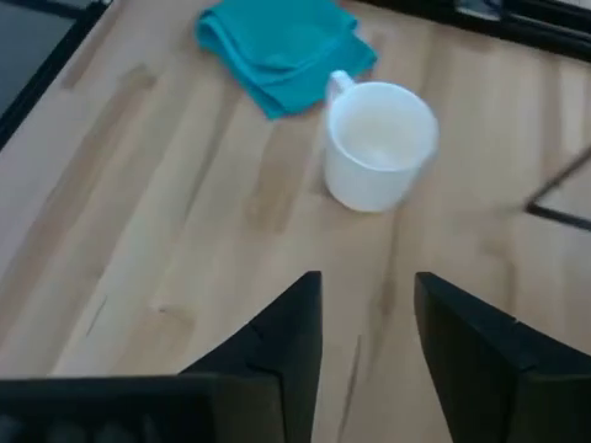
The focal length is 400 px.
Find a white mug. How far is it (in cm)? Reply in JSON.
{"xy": [372, 140], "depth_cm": 35.5}
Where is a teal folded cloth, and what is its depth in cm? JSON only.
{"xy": [287, 49], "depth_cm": 43.5}
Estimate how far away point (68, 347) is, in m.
0.308
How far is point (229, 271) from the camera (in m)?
0.346
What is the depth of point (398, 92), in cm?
33.0
